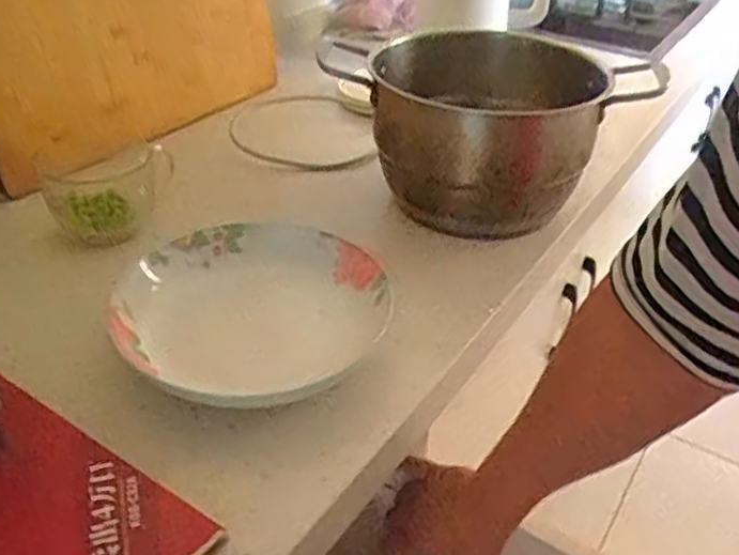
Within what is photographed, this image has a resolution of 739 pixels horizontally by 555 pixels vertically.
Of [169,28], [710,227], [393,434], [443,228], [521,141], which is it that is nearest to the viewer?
[710,227]

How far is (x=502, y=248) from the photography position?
2.295 feet

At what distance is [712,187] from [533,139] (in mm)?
327

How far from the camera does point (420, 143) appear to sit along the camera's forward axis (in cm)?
65.8

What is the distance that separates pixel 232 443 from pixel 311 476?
0.063 metres

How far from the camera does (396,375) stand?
543mm

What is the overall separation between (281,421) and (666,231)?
29.2 cm

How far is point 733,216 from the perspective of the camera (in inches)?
11.92

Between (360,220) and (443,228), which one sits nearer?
(443,228)

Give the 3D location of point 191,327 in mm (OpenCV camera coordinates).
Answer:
(-147, 42, 599)

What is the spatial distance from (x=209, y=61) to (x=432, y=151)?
0.471m

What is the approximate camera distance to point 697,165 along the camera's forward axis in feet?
1.026

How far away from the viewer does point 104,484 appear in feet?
1.445

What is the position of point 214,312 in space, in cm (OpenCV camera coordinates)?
(-13.1, 3.0, 61.3)

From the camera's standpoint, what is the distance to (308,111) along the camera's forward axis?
0.942 meters

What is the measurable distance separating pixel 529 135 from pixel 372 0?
0.744m

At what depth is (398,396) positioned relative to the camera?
526 mm

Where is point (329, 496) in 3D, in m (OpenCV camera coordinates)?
(-0.025, 0.137, 0.453)

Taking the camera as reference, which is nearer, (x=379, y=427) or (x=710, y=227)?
(x=710, y=227)

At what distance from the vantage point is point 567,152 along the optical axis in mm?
648

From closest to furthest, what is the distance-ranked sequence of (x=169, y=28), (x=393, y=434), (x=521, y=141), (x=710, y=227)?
(x=710, y=227) < (x=393, y=434) < (x=521, y=141) < (x=169, y=28)

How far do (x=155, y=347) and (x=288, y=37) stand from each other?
2.510 ft

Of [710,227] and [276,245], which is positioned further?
[276,245]
